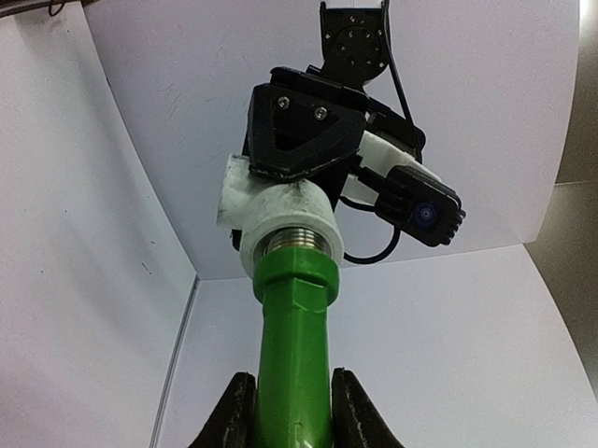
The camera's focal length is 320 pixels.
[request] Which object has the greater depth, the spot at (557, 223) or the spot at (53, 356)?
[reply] spot at (557, 223)
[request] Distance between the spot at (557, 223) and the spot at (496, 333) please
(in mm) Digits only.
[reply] 731
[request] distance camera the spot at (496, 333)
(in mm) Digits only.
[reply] 595
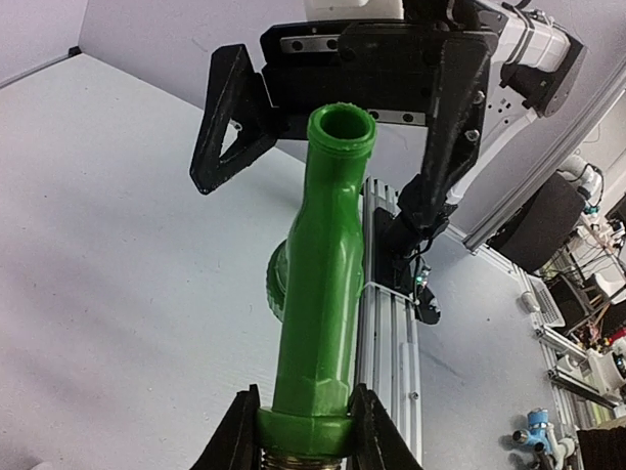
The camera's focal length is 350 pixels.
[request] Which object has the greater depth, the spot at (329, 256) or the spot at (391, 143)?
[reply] spot at (391, 143)
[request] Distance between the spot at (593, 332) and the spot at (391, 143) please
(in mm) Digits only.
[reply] 3111
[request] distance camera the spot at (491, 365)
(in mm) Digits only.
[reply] 540
